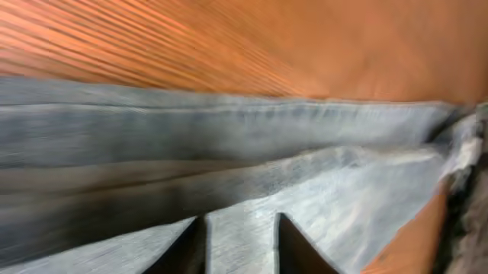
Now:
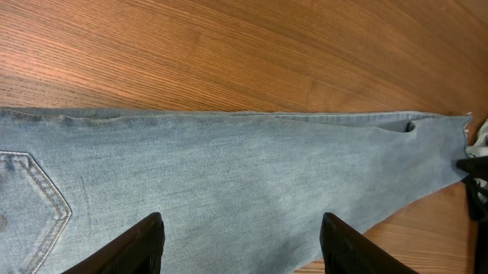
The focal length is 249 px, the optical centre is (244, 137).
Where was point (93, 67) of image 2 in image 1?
out of view
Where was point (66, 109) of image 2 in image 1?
out of view
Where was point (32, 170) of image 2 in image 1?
out of view
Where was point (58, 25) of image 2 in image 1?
out of view
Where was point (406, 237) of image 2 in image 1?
[404, 235]
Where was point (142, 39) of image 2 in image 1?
out of view
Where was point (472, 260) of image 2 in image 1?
[436, 243]
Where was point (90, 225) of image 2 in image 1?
out of view
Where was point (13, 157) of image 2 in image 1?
out of view
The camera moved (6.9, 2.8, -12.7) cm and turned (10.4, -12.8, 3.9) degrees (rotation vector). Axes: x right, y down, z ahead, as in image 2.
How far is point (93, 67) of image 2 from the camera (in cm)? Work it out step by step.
In image 1: out of view, so can't triangulate
Estimated depth ≈ 23.6 cm
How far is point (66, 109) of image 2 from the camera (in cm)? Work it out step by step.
In image 1: out of view, so can't triangulate
Estimated depth ≈ 22.7 cm
